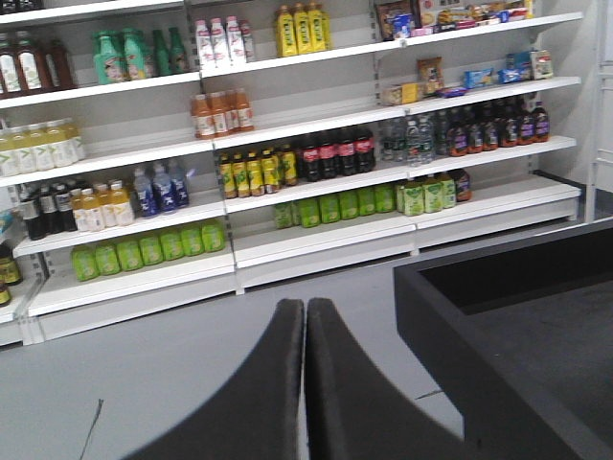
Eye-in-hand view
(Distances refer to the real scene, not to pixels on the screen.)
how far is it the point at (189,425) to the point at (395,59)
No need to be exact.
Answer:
roughly 2.6 metres
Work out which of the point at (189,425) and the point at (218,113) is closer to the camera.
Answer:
The point at (189,425) is nearer the lens.
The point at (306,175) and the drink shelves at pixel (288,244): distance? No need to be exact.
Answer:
It's about 0.4 metres.
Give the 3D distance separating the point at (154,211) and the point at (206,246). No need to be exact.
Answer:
Straight line: 0.3 metres.
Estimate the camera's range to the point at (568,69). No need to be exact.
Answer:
Somewhere near 2.5 metres.
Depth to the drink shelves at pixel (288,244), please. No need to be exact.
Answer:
That's 2.3 metres.
